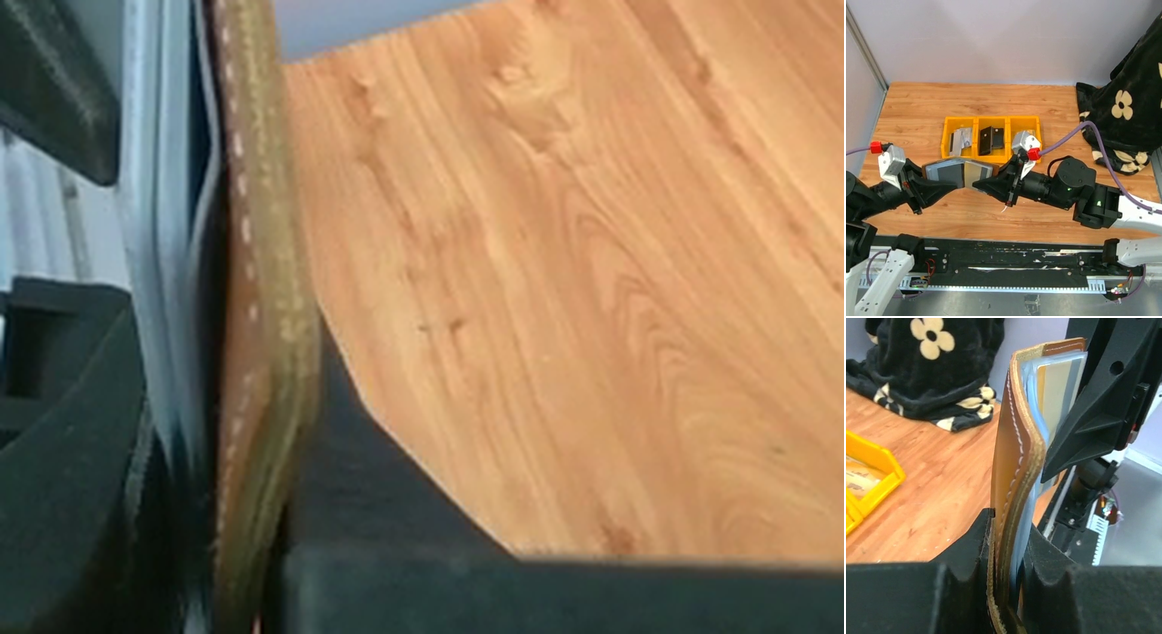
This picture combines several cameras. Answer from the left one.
<question>distance from camera to point (674, 234)?</question>
<answer>25.0 inches</answer>
<question>Is the holder at (249, 194) at less than 5 inches from the camera? Yes or no?</question>
<answer>yes</answer>
<question>I need to know which is nearer the camera, point (653, 41) or point (154, 83).</question>
<answer>point (154, 83)</answer>
<question>dist the holder at (249, 194) to point (515, 274)?</question>
<answer>21.8 inches</answer>
<question>How far away does point (701, 510) sit from the point where this was shot?</question>
<answer>21.6 inches</answer>
